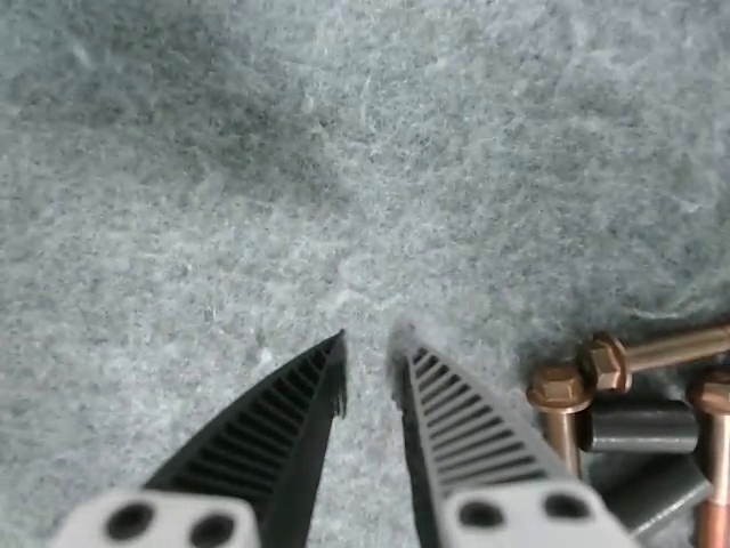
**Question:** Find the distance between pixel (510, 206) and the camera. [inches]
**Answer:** around 6.7 in

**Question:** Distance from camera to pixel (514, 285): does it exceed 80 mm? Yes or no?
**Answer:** yes

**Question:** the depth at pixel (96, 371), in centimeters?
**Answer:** around 18.1 cm

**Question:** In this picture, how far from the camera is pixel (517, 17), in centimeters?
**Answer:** around 16.0 cm

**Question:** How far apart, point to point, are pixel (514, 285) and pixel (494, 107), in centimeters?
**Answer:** around 5.8 cm

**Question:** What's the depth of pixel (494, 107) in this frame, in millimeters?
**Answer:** around 164 mm

